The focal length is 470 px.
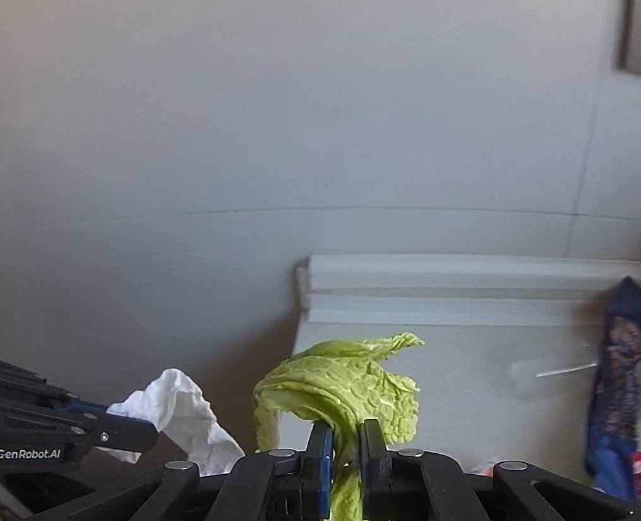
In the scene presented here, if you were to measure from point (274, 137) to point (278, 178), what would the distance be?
0.04 metres

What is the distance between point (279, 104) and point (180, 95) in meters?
0.09

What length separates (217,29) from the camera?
1.120ft

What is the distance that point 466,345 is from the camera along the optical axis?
42.6 cm

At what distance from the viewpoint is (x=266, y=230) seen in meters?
0.45

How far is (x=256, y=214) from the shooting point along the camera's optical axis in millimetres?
437

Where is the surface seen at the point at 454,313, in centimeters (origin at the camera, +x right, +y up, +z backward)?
(13.2, -5.1, -45.4)

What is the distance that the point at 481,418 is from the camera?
1.173ft

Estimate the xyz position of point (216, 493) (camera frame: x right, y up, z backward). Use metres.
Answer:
(-0.020, -0.042, -0.078)

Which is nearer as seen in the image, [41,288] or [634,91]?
[634,91]

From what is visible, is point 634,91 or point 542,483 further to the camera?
point 634,91

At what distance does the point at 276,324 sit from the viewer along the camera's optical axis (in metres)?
0.51

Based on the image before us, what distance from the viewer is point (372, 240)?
43.9 cm

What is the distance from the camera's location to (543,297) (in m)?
0.43

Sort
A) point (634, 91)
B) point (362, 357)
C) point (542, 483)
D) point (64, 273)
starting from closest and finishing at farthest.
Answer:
point (542, 483), point (362, 357), point (634, 91), point (64, 273)

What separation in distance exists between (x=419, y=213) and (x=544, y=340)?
17.5 cm

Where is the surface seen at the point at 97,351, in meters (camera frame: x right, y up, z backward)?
(-0.303, -0.115, -0.582)

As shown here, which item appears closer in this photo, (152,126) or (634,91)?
(634,91)

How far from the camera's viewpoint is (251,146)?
39.9 cm

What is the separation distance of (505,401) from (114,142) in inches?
16.66

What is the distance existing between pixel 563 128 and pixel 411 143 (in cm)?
13.1

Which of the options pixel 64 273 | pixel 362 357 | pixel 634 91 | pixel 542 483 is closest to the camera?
pixel 542 483

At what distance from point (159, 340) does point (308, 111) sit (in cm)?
33.6
